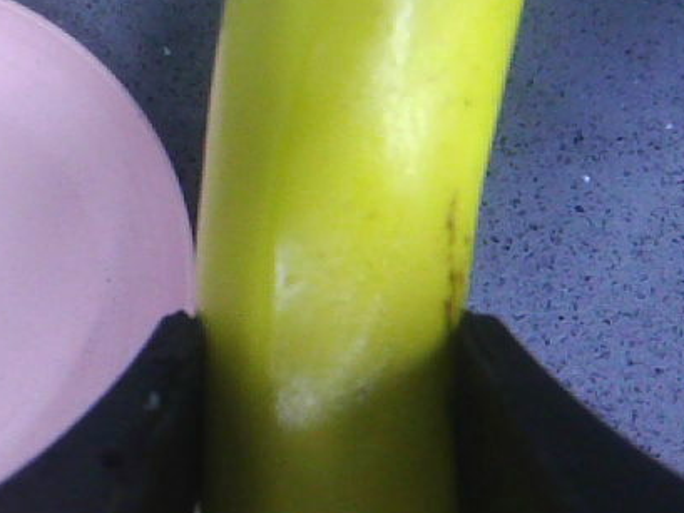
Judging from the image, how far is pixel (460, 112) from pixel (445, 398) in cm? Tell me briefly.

Roughly 3.9 cm.

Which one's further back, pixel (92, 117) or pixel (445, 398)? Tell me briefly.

Pixel (92, 117), I'd say.

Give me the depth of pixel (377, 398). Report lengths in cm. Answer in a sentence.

It's about 9.1 cm away.

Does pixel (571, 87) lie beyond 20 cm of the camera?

Yep

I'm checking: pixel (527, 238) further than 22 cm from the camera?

Yep

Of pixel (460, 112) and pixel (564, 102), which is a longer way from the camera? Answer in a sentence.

Pixel (564, 102) is further away.

